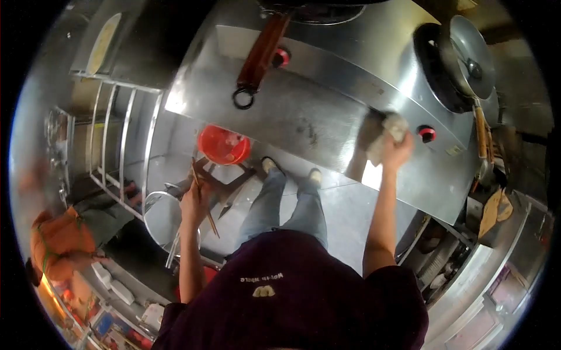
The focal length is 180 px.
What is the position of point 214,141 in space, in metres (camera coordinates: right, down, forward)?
(-0.427, -0.194, 1.021)

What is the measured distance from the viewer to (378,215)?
15.35 inches

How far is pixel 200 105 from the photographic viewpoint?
0.480m

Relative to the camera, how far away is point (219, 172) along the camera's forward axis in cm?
129.4

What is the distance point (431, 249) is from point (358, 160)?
161.2cm

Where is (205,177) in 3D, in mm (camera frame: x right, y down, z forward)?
(-415, 18, 873)

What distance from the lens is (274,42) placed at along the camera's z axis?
194 millimetres

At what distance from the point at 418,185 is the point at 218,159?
100.9 centimetres

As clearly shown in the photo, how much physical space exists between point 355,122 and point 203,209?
18.27 inches

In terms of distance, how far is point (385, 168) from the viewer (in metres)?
0.399

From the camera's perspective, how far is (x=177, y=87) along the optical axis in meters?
0.452

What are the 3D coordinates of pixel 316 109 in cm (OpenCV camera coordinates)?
(8.6, -17.8, 47.2)

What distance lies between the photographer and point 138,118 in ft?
4.318

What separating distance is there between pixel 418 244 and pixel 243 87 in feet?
5.969

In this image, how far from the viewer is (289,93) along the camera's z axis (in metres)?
0.468

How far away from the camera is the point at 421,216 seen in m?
1.419

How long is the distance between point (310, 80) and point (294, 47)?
11.1cm
